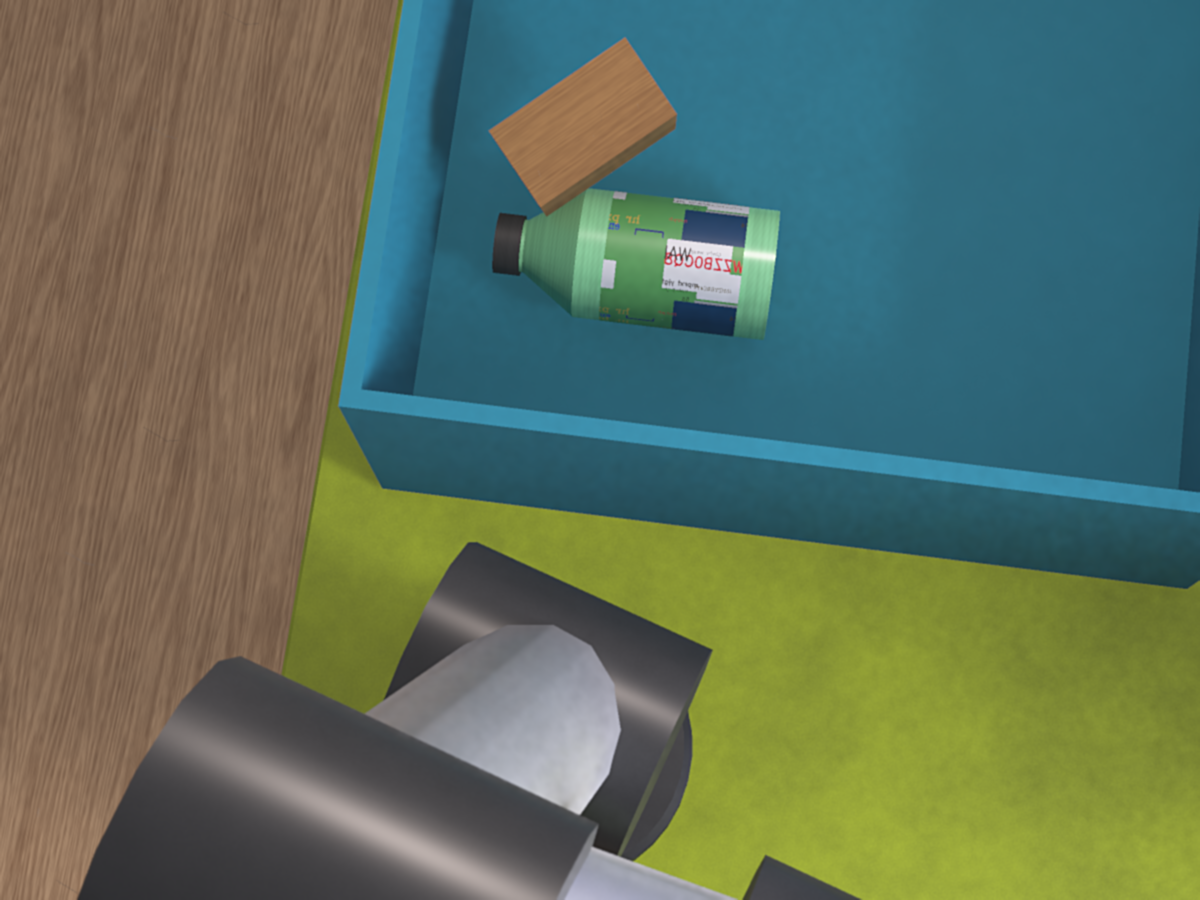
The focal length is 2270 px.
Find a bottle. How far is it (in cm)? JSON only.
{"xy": [648, 261], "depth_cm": 108.6}
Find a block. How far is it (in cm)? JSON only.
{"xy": [585, 127], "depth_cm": 104.4}
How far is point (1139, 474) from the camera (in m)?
1.123
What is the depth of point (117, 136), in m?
1.873
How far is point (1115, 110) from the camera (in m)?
1.166
